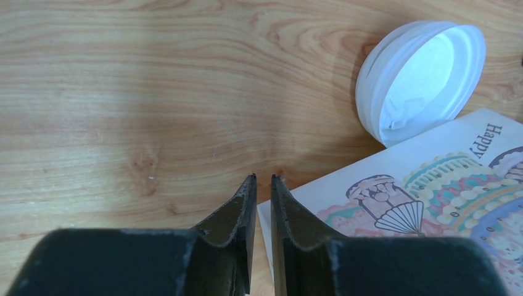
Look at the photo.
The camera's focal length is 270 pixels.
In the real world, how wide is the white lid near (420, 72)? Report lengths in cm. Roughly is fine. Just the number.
10

